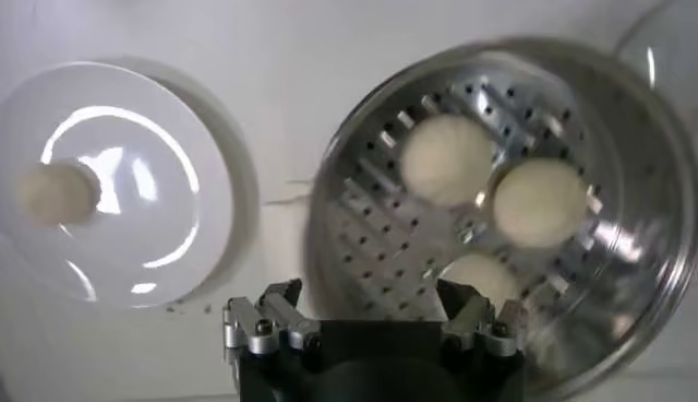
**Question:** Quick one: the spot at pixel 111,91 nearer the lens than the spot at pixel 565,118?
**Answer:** Nope.

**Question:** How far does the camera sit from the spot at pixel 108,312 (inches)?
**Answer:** The depth of the spot at pixel 108,312 is 20.7 inches.

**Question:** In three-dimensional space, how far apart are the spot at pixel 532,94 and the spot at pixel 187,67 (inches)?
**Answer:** The actual distance between the spot at pixel 532,94 and the spot at pixel 187,67 is close to 15.1 inches.

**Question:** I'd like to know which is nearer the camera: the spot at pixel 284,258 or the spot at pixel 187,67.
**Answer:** Of the spot at pixel 284,258 and the spot at pixel 187,67, the shallower in depth is the spot at pixel 284,258.

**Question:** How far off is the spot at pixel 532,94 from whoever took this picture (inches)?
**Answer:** The range from the camera to the spot at pixel 532,94 is 12.1 inches.

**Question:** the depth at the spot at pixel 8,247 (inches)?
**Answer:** The depth of the spot at pixel 8,247 is 19.5 inches.

